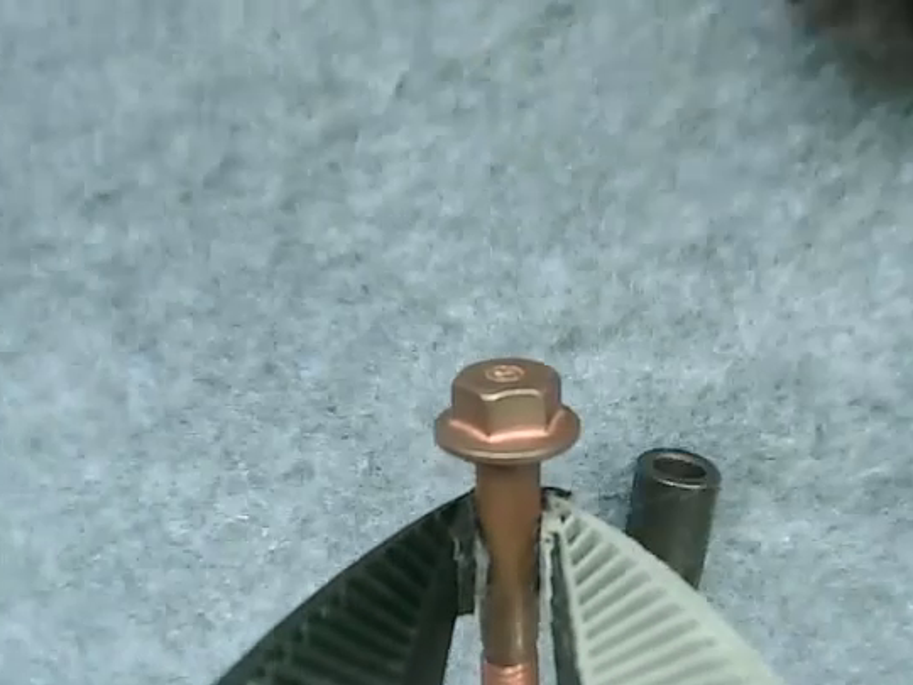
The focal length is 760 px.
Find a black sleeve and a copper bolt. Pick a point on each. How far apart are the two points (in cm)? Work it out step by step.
Black sleeve: pixel (673, 509), depth ≈ 15.4 cm
Copper bolt: pixel (506, 491), depth ≈ 11.4 cm
Difference in the image plane ≈ 3.4 cm
Depth difference = 15.4 - 11.4 = 4.0 cm
Straight-line distance = √(difference in the image plane² + depth difference²) = √(3.4² + 4.0²) = 5.2 cm
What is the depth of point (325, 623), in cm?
9.7
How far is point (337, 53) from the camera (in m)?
0.144
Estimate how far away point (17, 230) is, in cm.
16.2
